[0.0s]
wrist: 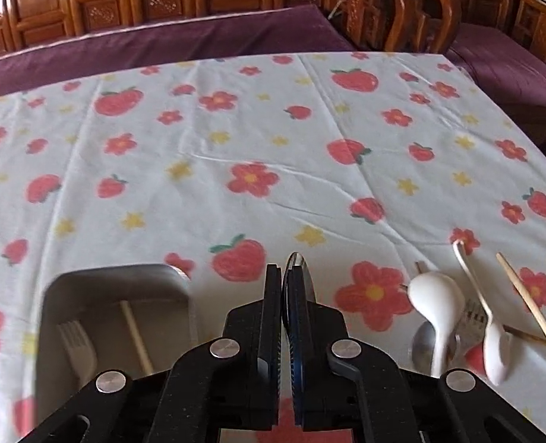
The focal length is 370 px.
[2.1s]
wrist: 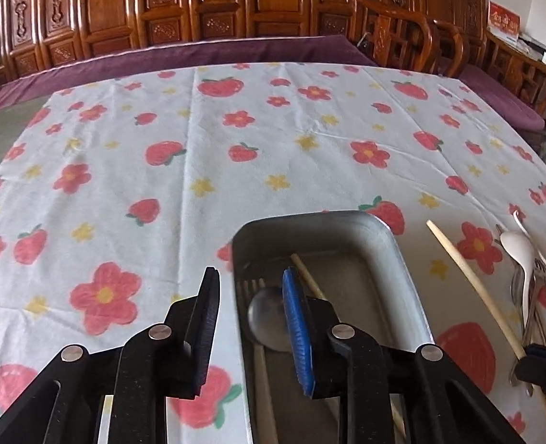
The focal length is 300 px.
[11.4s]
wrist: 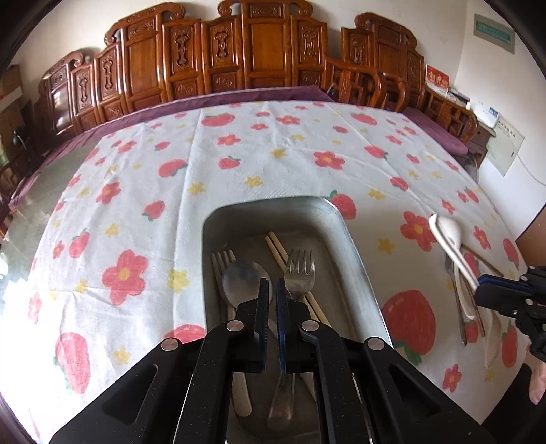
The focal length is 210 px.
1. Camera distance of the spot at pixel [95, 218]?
about 24.3 cm
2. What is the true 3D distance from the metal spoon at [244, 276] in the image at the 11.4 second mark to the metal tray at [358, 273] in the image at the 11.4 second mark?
about 9.5 cm
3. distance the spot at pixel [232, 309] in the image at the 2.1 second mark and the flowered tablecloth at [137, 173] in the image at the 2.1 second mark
about 20.0 cm
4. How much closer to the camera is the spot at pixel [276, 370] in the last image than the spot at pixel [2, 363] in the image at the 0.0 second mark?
9.9 cm
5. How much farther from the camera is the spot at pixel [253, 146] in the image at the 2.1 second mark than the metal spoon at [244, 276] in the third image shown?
18.3 cm
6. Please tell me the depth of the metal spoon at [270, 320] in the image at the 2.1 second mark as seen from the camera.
about 20.1 cm
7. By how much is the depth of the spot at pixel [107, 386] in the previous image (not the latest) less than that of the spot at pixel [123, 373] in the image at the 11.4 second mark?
6.4 cm
